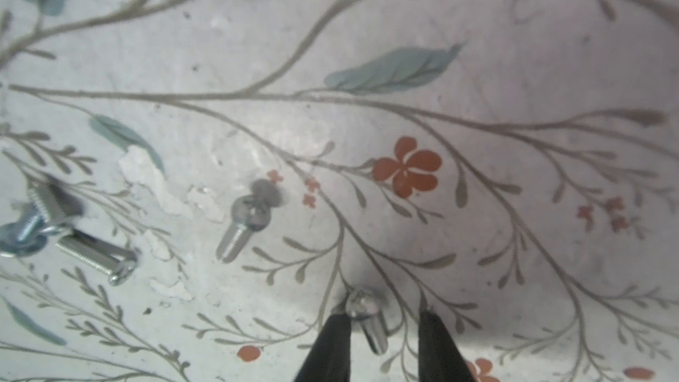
Check whether the screw at (x=251, y=214) sits less than 10 centimetres away from the jaw tips.

yep

